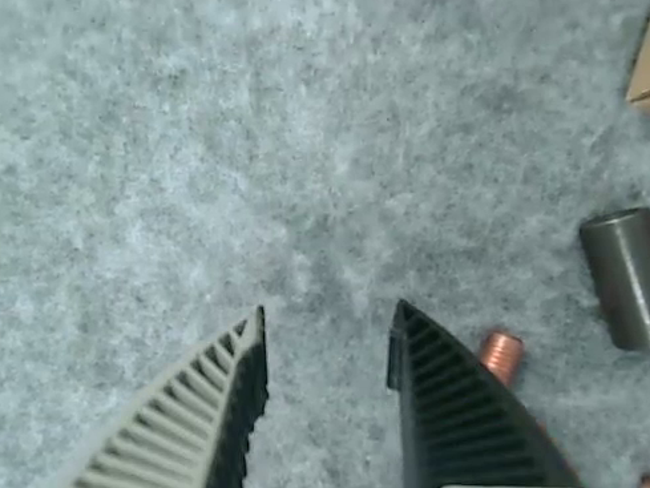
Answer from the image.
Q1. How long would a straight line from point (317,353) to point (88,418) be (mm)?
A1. ~59 mm

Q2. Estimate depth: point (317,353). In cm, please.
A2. ~15.0 cm

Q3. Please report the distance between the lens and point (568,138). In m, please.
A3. ~0.154 m

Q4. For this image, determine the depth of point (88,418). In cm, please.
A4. ~15.0 cm

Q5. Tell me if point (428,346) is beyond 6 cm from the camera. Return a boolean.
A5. true

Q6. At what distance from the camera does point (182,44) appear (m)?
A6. ~0.148 m

